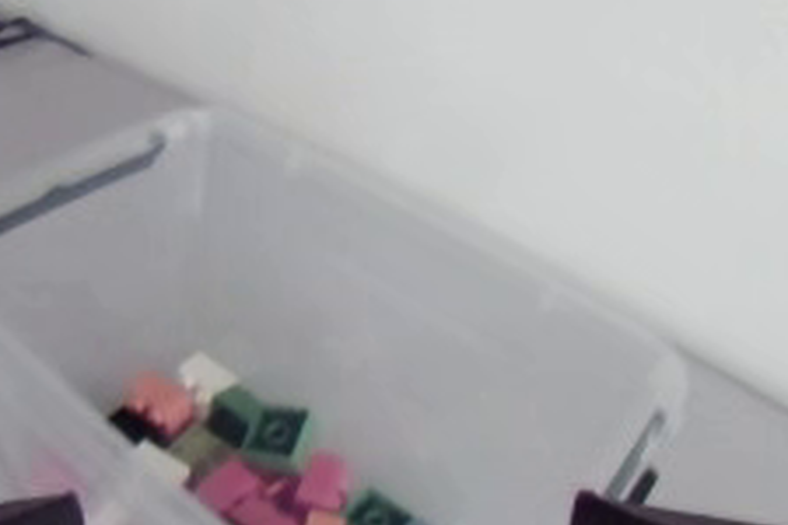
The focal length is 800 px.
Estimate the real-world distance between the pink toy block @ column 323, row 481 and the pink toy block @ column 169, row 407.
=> 9.9 centimetres
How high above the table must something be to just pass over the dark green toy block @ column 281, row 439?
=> 5.2 centimetres
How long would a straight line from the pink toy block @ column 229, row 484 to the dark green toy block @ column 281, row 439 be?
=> 3.7 centimetres
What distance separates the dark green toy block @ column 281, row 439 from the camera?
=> 41.5 centimetres
